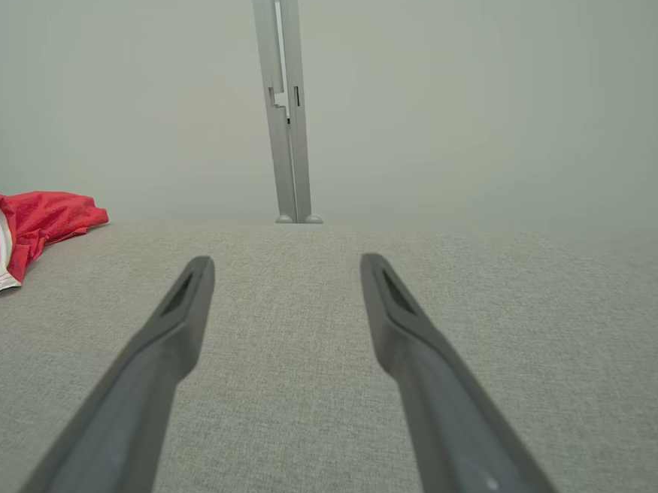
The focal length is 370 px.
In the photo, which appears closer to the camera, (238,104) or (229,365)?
(229,365)

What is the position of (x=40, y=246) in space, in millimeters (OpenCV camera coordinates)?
(-376, 0, 433)

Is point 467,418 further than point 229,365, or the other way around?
point 229,365

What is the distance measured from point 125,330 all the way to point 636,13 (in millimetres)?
793

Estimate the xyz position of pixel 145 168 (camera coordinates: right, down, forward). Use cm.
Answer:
(-42.1, -18.0, 80.2)

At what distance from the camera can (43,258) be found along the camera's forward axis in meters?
0.42

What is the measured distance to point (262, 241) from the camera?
1.422ft

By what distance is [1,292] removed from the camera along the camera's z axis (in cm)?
35.4

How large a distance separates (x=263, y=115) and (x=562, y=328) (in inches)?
23.70

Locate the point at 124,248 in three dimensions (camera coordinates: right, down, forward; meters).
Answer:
(-0.252, 0.003, 0.430)

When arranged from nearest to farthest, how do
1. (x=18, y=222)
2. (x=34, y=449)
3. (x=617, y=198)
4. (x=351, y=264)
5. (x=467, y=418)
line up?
1. (x=467, y=418)
2. (x=34, y=449)
3. (x=351, y=264)
4. (x=18, y=222)
5. (x=617, y=198)

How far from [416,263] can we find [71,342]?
31.8 centimetres

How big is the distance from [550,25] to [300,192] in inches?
19.33

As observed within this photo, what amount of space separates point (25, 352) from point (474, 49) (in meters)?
0.72

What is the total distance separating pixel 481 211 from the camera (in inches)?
29.48

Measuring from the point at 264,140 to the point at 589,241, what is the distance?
0.55m

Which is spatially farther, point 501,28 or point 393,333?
point 501,28

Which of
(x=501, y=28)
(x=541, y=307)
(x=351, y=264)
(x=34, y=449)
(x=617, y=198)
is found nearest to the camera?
(x=34, y=449)

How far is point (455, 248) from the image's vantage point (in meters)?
0.40

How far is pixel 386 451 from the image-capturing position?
213 mm

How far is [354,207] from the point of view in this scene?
2.563 ft

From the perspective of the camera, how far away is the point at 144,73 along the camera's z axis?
69.8 cm

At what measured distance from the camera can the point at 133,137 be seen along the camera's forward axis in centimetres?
76.9
